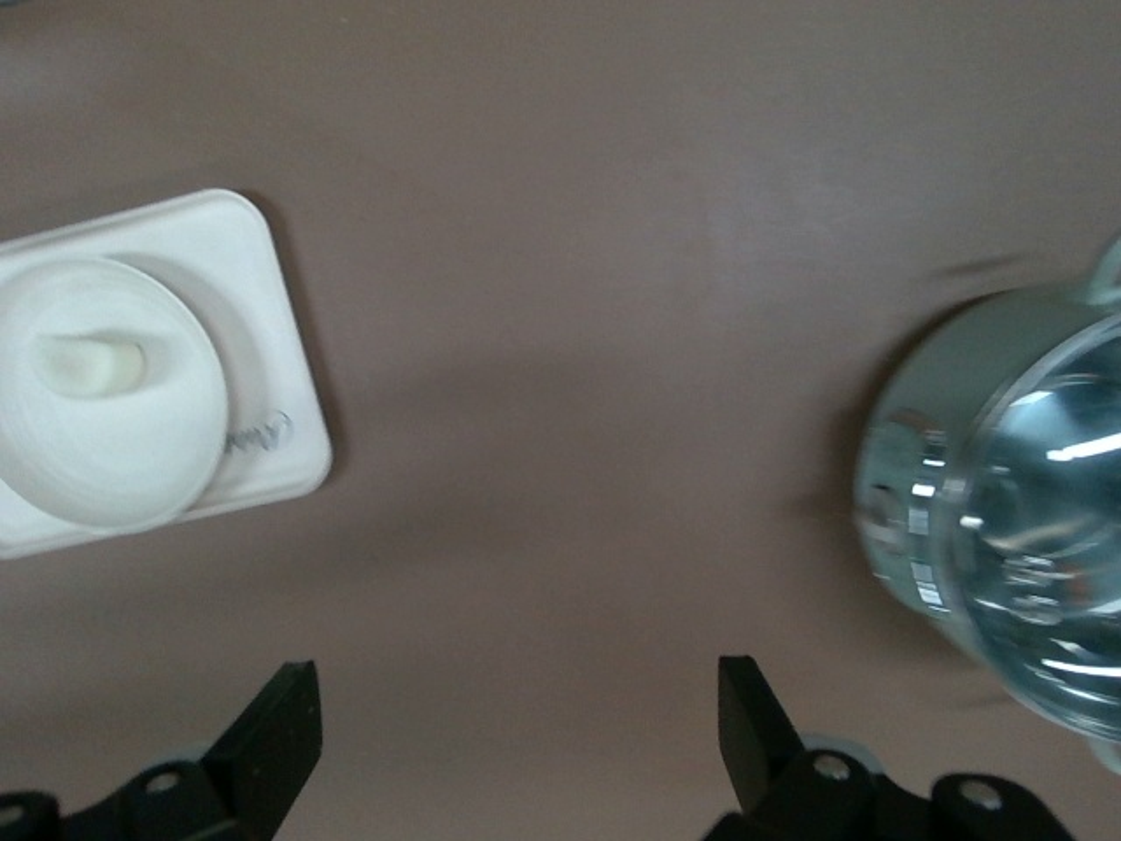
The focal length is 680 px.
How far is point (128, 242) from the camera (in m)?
0.47
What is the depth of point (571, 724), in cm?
52.3
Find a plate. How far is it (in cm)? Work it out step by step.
Pixel: (114, 463)
Edge pixels: (114, 261), (114, 531)
Size in pixels = 531 − 261 = 270 px
Actual size ≈ 20.1 cm
Depth = focal length × actual size / size in pixels = 680 × 20.1 / 270 = 50.6 cm
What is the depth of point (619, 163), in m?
0.45
